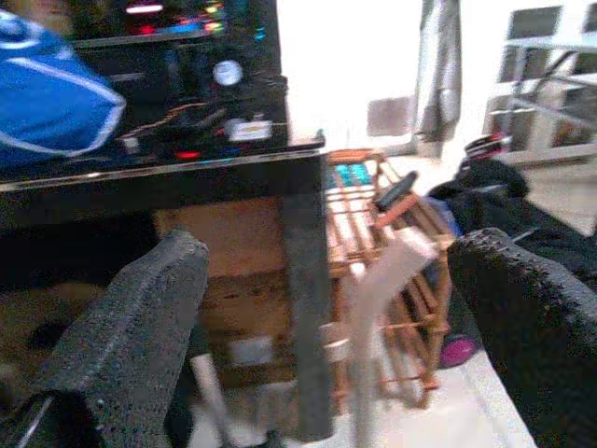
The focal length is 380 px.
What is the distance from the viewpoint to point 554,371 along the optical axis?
6.6 centimetres

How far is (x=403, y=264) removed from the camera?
0.236m

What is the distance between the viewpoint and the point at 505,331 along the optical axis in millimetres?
81

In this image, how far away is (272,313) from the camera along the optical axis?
2.857 ft

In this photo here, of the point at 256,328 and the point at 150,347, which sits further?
the point at 256,328

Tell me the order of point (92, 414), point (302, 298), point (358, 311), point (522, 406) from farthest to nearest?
point (302, 298)
point (358, 311)
point (522, 406)
point (92, 414)

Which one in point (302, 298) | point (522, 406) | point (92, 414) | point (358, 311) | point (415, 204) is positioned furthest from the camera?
point (415, 204)

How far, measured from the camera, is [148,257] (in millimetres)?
81

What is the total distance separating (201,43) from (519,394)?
874mm

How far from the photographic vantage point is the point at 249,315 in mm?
866

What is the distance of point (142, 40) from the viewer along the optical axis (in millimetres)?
823

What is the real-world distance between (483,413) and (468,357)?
139 millimetres

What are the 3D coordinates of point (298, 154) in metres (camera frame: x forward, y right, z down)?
(0.522, -0.001, -0.090)

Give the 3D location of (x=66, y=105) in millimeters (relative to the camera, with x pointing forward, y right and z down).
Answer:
(522, -321, -157)

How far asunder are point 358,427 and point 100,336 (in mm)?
318

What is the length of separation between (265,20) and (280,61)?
103 mm

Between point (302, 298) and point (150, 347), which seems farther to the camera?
point (302, 298)

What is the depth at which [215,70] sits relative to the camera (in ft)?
2.612

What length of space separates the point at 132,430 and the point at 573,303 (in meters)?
0.078

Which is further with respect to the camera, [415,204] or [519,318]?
[415,204]

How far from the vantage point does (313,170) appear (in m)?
0.531

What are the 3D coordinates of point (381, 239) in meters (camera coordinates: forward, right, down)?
(0.771, 0.167, 0.039)

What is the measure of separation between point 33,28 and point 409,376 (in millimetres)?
1059
